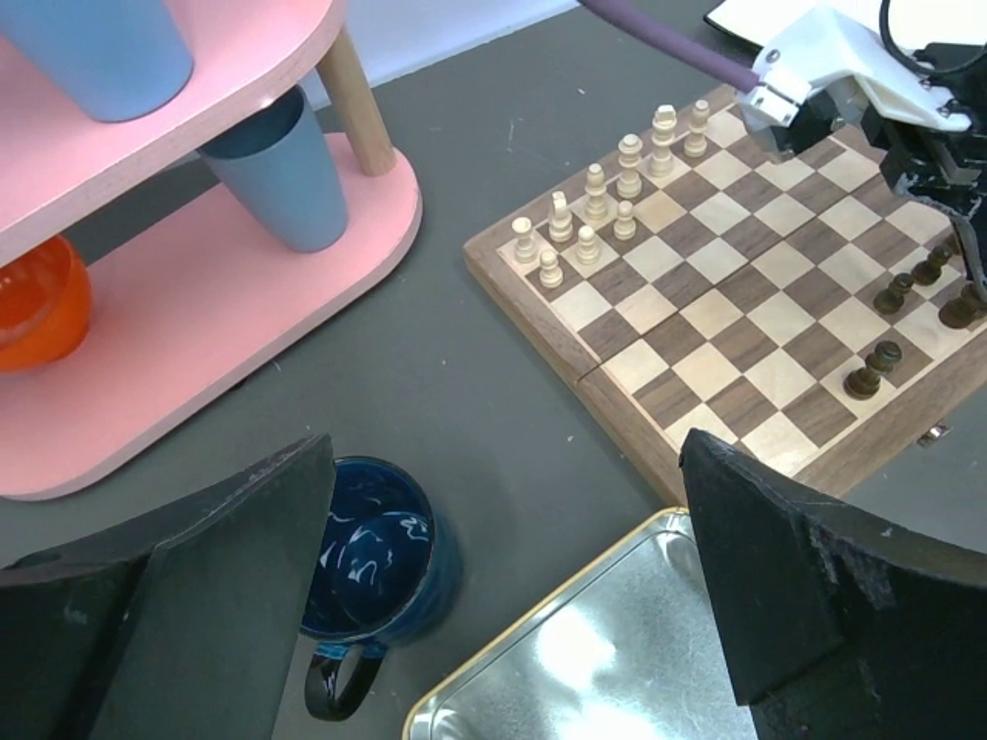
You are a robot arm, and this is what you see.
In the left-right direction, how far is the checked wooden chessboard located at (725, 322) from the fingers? Right: 13.9 cm.
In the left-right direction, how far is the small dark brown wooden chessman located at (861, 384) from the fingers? Right: 20.0 cm.
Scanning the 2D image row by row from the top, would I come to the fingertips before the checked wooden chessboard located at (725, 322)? No.
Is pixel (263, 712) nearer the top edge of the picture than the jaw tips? No.
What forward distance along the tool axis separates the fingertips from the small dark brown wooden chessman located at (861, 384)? 13.2 cm.
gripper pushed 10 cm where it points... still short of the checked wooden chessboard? Yes.
